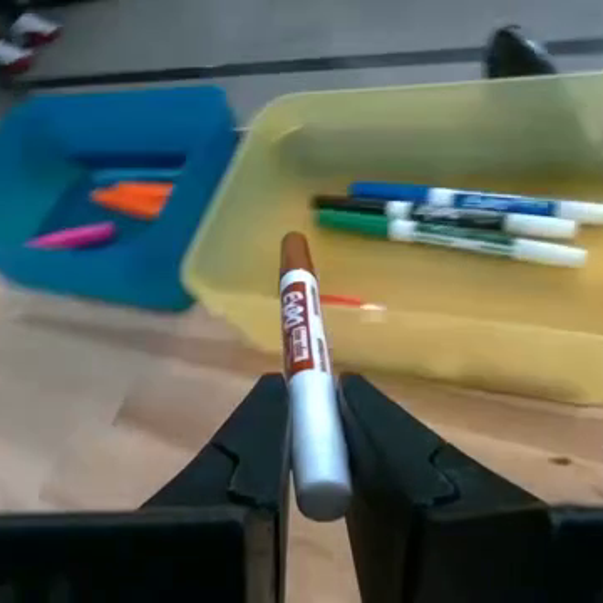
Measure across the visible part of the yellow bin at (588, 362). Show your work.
Actual span ≈ 13.9 cm
Opposite edges: (436, 85), (443, 378)
Apparent span = √((443 − 436)² + (378 − 85)²) = 293 px
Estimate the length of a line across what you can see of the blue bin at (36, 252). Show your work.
Actual span ≈ 13.6 cm
Opposite edges: (62, 294), (95, 94)
Apparent span = √((95 − 62)² + (294 − 94)²) = 203 px
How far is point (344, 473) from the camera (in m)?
0.082
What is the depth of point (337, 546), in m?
0.220
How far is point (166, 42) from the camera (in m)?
2.293
